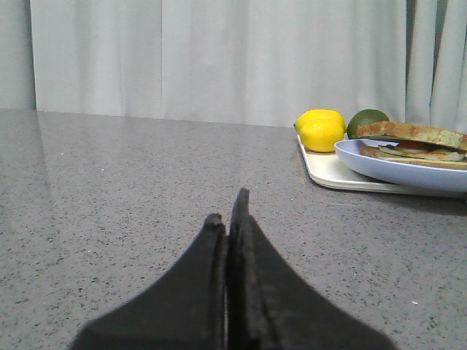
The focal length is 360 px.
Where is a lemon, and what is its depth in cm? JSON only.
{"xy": [319, 134], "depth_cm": 57.3}
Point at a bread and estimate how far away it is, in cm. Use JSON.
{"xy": [381, 130], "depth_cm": 45.2}
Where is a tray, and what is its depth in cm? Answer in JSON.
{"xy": [328, 171], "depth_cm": 51.2}
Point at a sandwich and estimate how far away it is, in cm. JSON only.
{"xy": [427, 146], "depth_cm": 46.8}
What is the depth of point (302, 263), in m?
0.29
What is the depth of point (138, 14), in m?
0.74
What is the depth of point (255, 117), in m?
0.79
